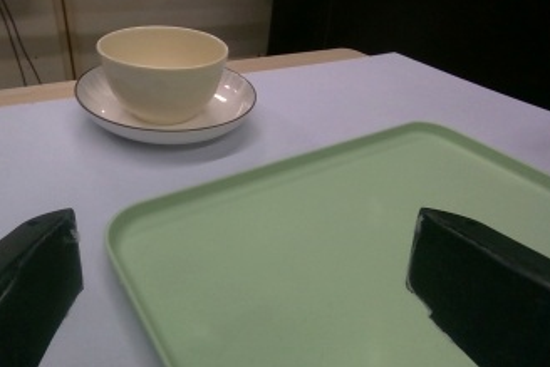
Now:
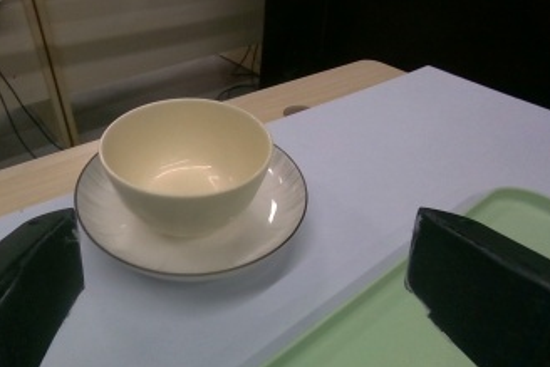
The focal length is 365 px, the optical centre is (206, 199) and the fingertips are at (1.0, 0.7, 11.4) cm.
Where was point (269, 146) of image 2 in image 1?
[224, 53]
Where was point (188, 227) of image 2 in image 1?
[160, 109]
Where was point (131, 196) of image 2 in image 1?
[120, 76]
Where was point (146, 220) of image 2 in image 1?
[129, 104]
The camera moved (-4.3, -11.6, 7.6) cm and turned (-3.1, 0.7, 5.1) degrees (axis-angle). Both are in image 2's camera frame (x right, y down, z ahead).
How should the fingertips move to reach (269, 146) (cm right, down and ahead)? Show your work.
Match in image 1: (224, 53)
Lens distortion: small
Without the rotation = (224, 53) rotated by (3.1, -0.7, -5.1) degrees = (206, 29)
Disparity in y = 29 - 146 = -117 px
Pixels from centre = 29 - 199 = -170 px
Depth = (focal length * move down - pixels from centre * move ahead) / disparity = (365 * (-11.6) - (-170) * 7.6) / (-117) = (-4234 - (-1292)) / (-117) = -2942 / (-117) = 25.1 cm
Right of the camera = (x - centre x) * depth / focal length = (269 - 206) * 25.1 / 365 = 4.3 cm
Down from the camera = (y - centre y) * depth / focal length = (146 - 199) * 25.1 / 365 = -3.6 cm
From the fingertips = (right, down, depth) - fingertips = (4.3, -3.6, 25.1) - (1.0, 0.7, 11.4) = (3.3, -4.3, 13.7) cm
Is that point where the fingertips would close? no
